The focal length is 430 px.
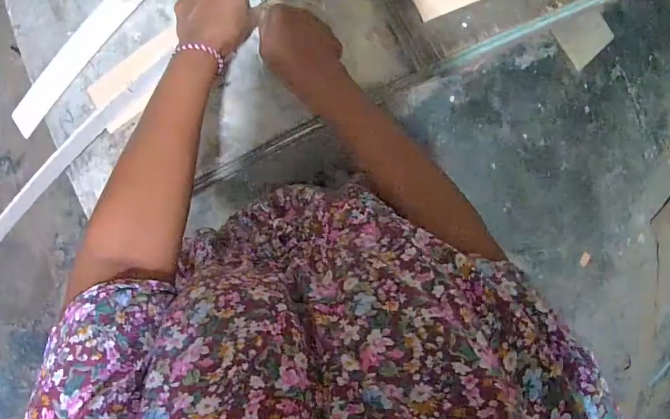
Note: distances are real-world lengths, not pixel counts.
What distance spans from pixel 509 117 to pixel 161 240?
1.314 meters

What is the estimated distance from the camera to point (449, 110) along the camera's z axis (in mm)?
1309

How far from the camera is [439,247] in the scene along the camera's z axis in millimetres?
272

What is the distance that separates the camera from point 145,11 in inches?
17.53

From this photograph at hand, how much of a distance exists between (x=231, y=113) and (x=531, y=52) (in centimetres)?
128.7

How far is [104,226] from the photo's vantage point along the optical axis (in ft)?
0.771

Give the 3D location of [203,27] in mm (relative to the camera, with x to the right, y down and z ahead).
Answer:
(-112, -163, 340)

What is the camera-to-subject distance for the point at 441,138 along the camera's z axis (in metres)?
1.314

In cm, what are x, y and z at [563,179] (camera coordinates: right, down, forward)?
(82.4, -10.9, 136.2)

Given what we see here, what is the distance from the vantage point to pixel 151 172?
259 mm

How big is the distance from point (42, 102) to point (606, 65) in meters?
1.770

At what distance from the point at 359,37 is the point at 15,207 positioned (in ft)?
1.523

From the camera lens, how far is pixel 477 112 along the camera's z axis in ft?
4.347

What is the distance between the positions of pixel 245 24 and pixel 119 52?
20.0 centimetres

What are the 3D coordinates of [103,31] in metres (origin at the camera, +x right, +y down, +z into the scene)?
(-0.281, -0.227, 0.440)

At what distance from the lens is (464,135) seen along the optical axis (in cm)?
132.0

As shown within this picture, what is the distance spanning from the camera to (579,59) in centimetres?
133.2
